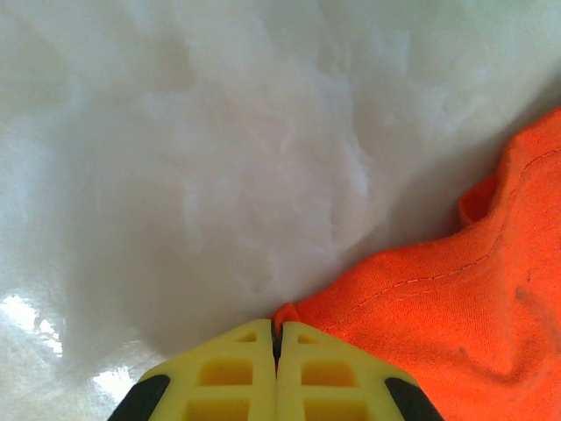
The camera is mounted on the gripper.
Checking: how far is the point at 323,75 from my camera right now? The point at 323,75 sits about 0.086m away.
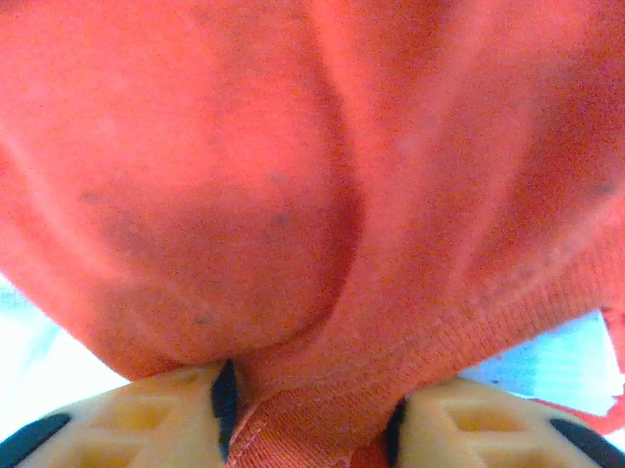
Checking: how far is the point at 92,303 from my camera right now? The point at 92,303 sits about 0.078m away.
